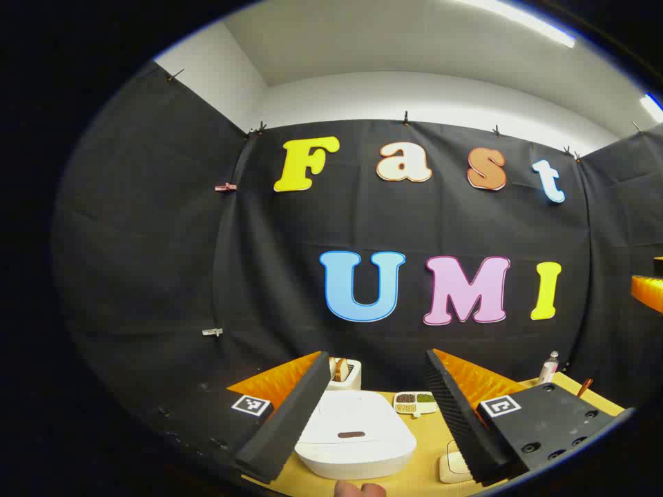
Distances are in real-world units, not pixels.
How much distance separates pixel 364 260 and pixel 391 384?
0.613m

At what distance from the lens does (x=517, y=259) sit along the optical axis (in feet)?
2.024

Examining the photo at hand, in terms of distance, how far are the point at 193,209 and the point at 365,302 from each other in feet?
2.775

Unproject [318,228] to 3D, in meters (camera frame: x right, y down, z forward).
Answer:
(-0.055, -0.091, 0.875)

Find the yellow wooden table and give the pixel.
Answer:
(415, 476)

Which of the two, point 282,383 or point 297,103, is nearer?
point 282,383

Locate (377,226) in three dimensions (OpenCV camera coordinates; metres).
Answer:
(0.174, -0.098, 0.827)

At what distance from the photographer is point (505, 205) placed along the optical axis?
67.4cm

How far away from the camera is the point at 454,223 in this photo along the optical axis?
74.8 centimetres

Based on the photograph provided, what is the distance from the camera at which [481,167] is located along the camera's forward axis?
28.93 inches

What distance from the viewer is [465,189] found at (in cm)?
74.6

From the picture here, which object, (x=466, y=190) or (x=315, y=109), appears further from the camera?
(x=315, y=109)

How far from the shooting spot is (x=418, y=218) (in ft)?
2.610

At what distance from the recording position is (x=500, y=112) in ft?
2.485

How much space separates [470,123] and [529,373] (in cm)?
143.8

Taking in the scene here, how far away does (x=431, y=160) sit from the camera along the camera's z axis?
0.803 m

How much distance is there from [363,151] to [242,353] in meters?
1.177

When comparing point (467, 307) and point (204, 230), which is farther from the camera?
point (204, 230)
